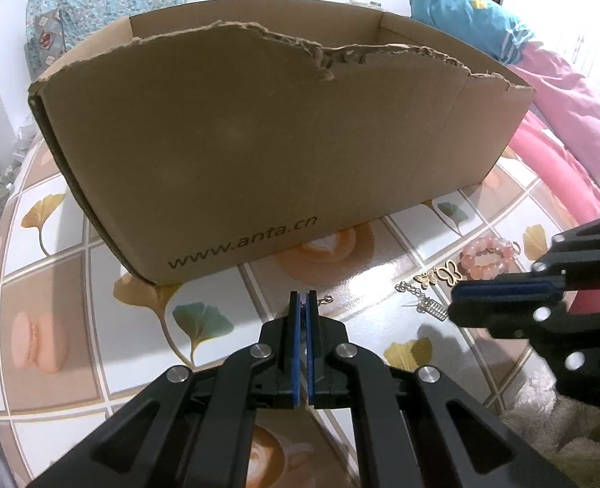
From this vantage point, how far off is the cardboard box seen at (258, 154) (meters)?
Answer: About 0.083 meters.
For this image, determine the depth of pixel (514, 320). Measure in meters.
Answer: About 0.081 meters.
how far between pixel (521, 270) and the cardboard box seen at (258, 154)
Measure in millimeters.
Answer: About 218 millimeters.
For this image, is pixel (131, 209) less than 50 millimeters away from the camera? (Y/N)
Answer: N.
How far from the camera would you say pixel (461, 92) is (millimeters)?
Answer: About 94 millimeters.
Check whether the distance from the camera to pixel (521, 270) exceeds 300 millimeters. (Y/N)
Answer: N.
